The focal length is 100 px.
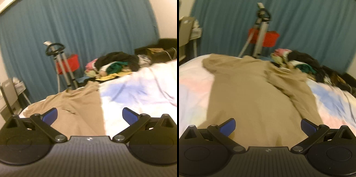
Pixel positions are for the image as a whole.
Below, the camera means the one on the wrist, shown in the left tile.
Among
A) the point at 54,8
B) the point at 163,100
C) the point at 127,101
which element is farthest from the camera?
the point at 54,8

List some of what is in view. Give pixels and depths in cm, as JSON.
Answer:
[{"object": "bedspread", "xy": [149, 95], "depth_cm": 41.1}, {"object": "shirt", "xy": [77, 108], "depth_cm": 46.7}]

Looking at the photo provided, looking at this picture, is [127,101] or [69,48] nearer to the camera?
[127,101]

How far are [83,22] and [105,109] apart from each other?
1.441 m

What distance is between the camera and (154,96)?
0.394m

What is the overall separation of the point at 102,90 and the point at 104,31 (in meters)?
1.241

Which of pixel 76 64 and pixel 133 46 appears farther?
pixel 133 46

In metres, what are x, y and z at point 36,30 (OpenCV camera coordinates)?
(-0.880, -0.959, 1.340)

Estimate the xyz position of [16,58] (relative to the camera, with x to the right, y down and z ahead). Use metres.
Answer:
(-1.364, -0.546, 1.504)

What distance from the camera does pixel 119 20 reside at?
1.314m

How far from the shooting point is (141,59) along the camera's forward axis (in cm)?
124.6

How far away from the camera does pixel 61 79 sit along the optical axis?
1465mm

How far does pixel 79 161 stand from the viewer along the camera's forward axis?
35 millimetres

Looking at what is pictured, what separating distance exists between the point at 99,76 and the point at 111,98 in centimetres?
82.7

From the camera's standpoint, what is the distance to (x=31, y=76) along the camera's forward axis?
1.643 metres

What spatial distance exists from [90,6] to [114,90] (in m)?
1.481

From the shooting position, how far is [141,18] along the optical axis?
1274 mm

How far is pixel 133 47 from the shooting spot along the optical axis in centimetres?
147.9
